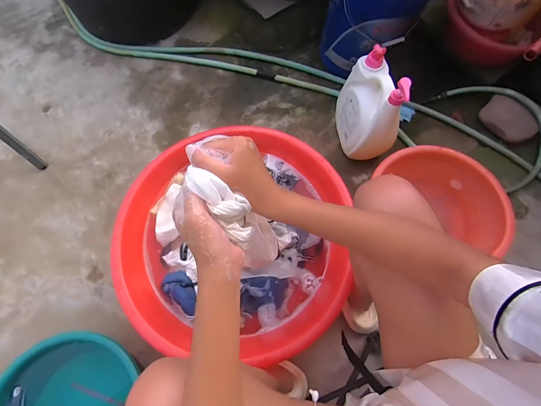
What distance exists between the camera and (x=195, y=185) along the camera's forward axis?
254mm

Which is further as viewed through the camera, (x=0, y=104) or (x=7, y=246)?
(x=0, y=104)

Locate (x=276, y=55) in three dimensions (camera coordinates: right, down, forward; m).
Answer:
(0.024, -0.572, 1.020)

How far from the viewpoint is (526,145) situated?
32.38 inches

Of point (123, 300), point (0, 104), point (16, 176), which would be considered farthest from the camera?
point (0, 104)

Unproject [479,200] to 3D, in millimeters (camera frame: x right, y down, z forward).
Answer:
(573, -8, 722)

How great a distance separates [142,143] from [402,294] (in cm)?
87.0

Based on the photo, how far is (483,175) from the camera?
0.708 meters

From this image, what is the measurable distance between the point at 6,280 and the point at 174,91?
79.9 cm

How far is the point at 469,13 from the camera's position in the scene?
0.832 m

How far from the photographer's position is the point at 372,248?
29.7 centimetres

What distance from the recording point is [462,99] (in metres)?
0.907

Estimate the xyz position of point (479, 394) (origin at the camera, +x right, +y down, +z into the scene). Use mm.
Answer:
(185, 169, 233)

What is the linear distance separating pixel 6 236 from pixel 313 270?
946 millimetres

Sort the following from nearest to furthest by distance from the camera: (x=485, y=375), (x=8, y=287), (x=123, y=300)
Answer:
1. (x=485, y=375)
2. (x=123, y=300)
3. (x=8, y=287)

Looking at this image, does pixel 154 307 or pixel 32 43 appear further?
pixel 32 43

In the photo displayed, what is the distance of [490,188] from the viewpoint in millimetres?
699

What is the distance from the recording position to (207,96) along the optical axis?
981 millimetres

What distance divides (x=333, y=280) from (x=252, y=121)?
63.6cm

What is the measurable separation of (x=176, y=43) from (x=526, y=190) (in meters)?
1.365

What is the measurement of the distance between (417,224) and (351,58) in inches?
31.78

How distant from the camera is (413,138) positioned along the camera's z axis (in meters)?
0.920

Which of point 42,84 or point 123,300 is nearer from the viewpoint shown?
point 123,300
